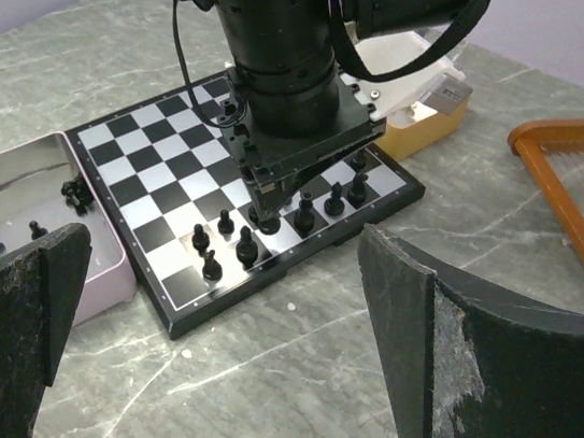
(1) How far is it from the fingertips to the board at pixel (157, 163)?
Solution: approx 35.6cm
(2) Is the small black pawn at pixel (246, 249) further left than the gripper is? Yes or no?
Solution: No.
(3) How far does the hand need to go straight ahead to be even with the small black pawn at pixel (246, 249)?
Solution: Looks like 13.4cm.
